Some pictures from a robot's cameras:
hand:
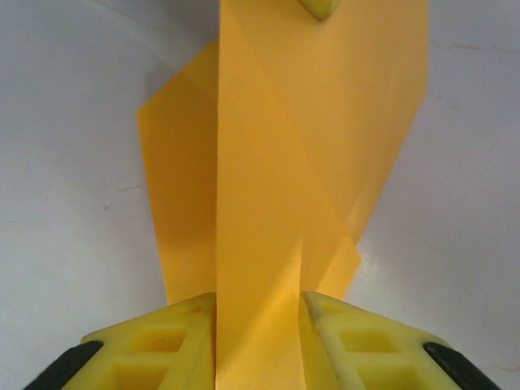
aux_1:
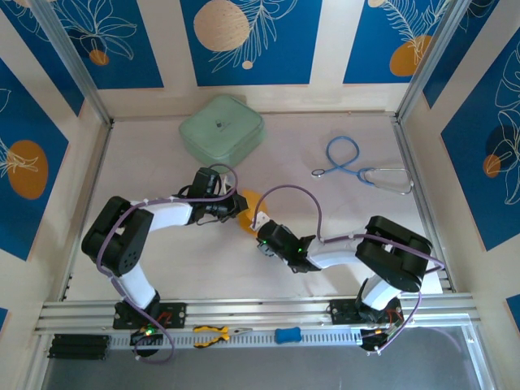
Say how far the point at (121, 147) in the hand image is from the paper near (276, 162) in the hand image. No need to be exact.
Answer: 6 cm.
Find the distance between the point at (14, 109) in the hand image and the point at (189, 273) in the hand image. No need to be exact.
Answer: 9 cm.
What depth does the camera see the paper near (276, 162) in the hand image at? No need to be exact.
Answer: 12 cm.
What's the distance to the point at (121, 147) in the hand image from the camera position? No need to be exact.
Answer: 12 cm.
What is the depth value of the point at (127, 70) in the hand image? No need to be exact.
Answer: 13 cm.
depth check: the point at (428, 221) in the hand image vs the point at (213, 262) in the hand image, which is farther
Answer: The point at (428, 221) in the hand image.
